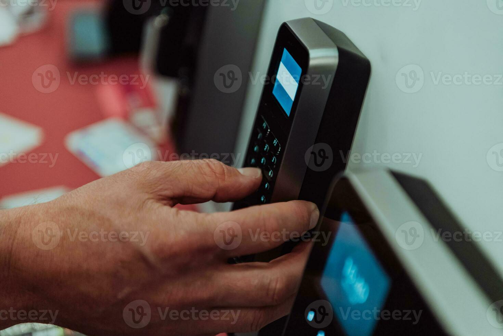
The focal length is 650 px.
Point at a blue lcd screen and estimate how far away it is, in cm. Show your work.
Position in the image: (287, 81)
Endpoints: (286, 114), (287, 50)
Size in the image = sqrt((287 - 286)**2 + (114 - 50)**2) = 64 px
Real size ~ 4.5 cm
Distance from the camera = focal length * real size / size in the image = 650 * 4.5 / 64 = 45.7 cm
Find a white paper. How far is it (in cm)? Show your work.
Position in the image: (111, 146)
Endpoints: (66, 143), (156, 150)
Size in the image = sqrt((156 - 66)**2 + (150 - 143)**2) = 90 px
Real size ~ 11.5 cm
Distance from the camera = focal length * real size / size in the image = 650 * 11.5 / 90 = 83.1 cm
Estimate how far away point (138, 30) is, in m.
0.970
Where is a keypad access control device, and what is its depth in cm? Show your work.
Position in the image: (306, 112)
Endpoints: (278, 253), (328, 25)
Size in the image = sqrt((328 - 278)**2 + (253 - 25)**2) = 233 px
Real size ~ 15.8 cm
Distance from the camera = focal length * real size / size in the image = 650 * 15.8 / 233 = 44.1 cm
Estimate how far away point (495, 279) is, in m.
0.365
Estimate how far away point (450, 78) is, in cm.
39.1
